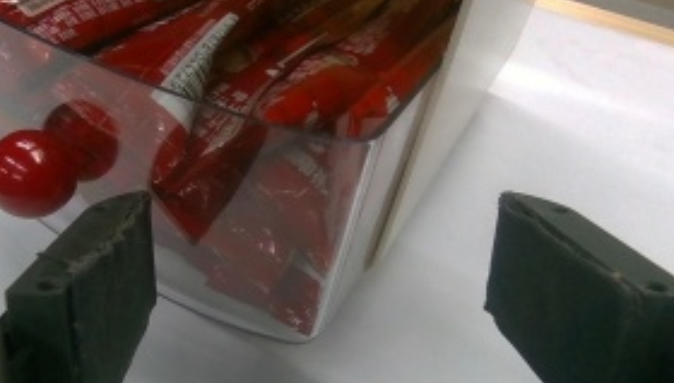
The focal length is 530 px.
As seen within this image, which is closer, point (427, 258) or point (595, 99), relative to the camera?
point (427, 258)

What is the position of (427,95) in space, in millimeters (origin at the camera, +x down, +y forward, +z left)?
(-19, 104, -17)

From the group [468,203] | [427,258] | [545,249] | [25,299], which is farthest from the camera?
[468,203]

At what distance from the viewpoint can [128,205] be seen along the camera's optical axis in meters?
0.084

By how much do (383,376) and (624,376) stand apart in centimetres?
7.8

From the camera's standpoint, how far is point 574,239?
0.082m

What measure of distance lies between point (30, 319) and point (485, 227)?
159 mm

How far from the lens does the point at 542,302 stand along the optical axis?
0.086m

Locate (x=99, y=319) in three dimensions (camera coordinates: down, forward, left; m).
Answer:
(0.018, 0.068, 0.032)

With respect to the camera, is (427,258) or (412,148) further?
(427,258)

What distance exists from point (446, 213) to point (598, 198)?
65 millimetres

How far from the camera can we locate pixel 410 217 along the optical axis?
188mm

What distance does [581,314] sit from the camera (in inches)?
3.08

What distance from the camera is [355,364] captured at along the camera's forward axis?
5.64 inches

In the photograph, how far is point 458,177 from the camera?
0.686ft

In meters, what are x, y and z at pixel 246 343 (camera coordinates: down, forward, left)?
(0.042, 0.142, 0.025)

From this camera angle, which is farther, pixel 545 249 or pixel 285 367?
pixel 285 367

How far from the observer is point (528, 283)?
0.089 m

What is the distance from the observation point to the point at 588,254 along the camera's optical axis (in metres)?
0.079

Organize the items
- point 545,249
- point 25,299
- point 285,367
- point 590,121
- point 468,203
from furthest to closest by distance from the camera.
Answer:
point 590,121, point 468,203, point 285,367, point 545,249, point 25,299

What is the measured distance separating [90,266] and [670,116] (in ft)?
0.936

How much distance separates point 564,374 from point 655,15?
1.671 metres

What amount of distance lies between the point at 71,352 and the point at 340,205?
0.176ft
